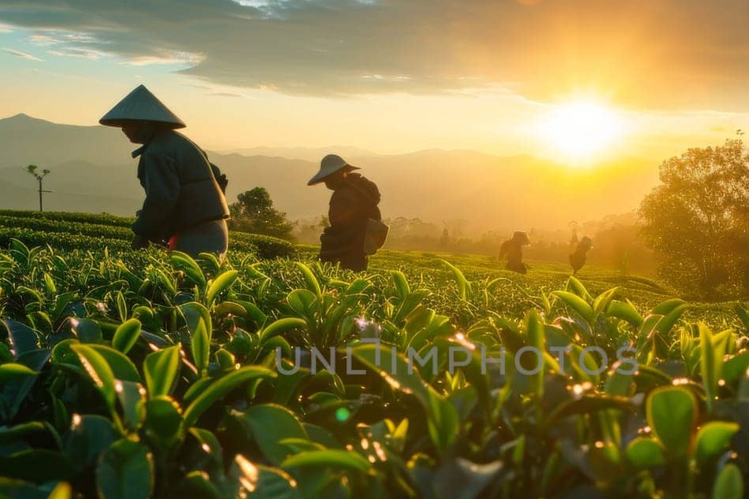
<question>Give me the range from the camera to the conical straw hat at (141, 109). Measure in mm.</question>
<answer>4856</answer>
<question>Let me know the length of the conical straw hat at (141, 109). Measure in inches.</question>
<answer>16.9</answer>
